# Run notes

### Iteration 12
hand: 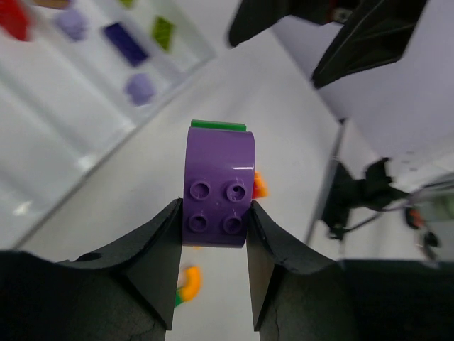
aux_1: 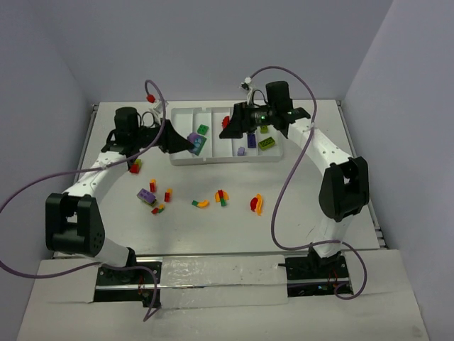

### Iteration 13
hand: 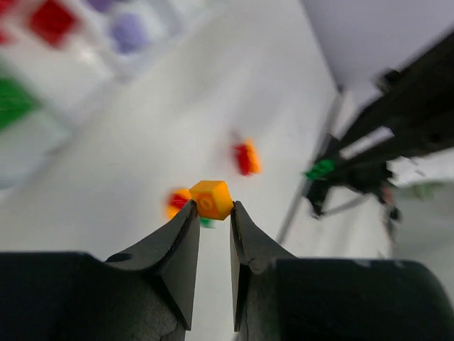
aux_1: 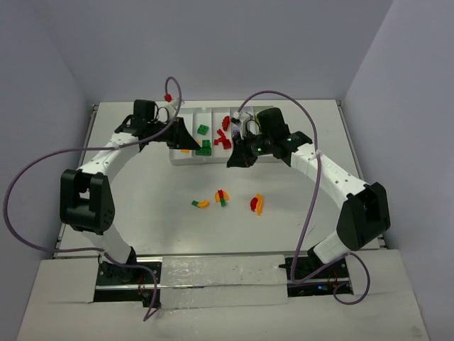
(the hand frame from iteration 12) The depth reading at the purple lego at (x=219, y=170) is 123 mm.
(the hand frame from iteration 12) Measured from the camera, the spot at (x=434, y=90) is 677 mm away.
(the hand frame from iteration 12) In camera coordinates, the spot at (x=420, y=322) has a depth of 30 mm.
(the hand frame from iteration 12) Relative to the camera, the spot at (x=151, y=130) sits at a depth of 396 mm.
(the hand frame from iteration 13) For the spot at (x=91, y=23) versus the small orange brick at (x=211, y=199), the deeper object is the spot at (x=91, y=23).
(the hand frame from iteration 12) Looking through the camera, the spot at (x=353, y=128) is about 822 mm away.
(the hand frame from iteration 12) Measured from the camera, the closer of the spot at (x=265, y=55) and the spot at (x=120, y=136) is the spot at (x=120, y=136).
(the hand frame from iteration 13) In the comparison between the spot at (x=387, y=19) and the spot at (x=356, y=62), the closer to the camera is the spot at (x=387, y=19).
